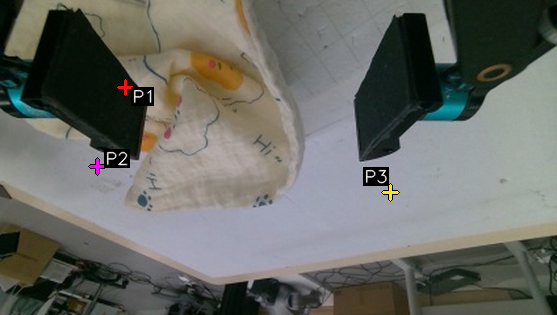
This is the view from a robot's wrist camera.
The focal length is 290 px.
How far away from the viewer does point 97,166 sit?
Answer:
About 32.3 cm
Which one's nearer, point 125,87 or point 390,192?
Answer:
Point 125,87
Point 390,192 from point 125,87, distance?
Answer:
About 26.0 cm
